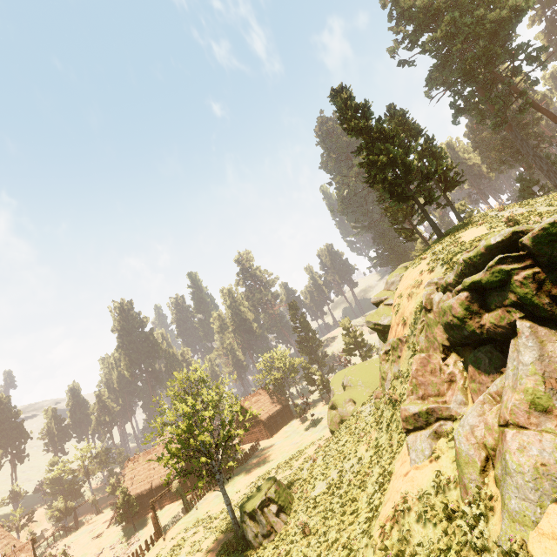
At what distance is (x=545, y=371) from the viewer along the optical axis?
7227 millimetres

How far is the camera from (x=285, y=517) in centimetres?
1762

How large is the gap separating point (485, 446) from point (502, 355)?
327 centimetres

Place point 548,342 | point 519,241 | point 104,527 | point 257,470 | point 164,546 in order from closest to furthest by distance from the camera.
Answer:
point 548,342
point 519,241
point 164,546
point 257,470
point 104,527

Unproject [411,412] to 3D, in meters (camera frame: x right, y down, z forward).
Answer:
(5.71, 5.75, 11.98)

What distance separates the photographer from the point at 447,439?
421 inches

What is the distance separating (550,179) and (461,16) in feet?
75.2

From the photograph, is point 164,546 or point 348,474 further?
point 164,546

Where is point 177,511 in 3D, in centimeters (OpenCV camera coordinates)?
(-1261, 2921, 3494)

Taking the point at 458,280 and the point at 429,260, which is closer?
the point at 458,280

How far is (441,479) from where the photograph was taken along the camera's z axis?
9586 millimetres

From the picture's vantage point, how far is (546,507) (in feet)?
19.2

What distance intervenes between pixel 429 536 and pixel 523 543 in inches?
161

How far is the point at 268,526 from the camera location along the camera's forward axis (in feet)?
56.0

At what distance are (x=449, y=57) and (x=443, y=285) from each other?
43.1m

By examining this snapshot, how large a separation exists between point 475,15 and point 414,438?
156 feet

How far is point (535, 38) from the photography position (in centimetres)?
6719

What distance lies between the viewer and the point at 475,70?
110 ft

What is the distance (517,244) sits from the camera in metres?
8.53

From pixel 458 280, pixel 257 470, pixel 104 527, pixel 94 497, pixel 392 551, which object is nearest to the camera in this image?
pixel 392 551

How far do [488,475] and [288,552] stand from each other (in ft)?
40.2

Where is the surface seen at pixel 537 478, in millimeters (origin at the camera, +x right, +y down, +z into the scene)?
(5731, 4421, 6164)

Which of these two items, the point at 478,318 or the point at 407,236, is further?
the point at 407,236
